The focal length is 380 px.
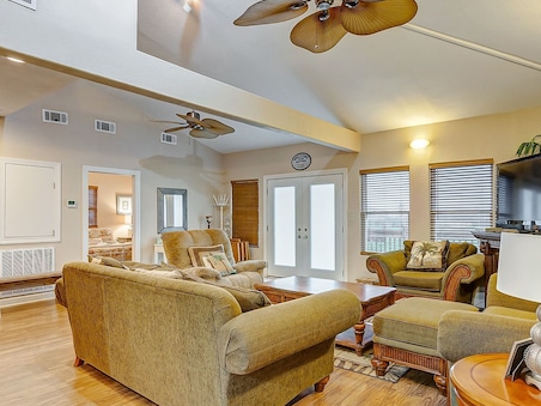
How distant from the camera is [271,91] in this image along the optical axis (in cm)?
527

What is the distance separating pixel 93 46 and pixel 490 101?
4.30 m

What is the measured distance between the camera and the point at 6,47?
2.38m

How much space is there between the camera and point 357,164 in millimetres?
6203

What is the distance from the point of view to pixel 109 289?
8.84 ft

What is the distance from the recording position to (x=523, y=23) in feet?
9.74

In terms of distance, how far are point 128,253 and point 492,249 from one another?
23.3ft

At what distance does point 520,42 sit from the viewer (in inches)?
129

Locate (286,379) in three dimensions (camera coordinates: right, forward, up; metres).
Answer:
(0.11, 2.33, -1.05)

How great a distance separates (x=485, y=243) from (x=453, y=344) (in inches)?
100

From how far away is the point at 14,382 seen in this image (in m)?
3.07

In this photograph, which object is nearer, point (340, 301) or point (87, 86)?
point (340, 301)

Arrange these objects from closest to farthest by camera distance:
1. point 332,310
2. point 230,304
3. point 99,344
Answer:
1. point 230,304
2. point 332,310
3. point 99,344

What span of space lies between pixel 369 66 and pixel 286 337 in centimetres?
340

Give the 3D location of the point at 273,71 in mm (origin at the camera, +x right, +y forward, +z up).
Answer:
(51, 4845, 1694)

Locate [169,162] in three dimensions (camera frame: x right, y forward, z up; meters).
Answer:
(-1.87, 7.36, 0.78)

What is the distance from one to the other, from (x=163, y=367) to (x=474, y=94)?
4.33 meters

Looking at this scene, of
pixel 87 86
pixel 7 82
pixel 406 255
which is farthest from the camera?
pixel 87 86

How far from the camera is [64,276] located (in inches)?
128

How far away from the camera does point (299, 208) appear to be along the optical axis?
23.1 feet

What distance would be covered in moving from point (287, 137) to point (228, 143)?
57.9 inches

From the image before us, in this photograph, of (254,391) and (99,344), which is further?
(99,344)

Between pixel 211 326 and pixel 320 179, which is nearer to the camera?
pixel 211 326
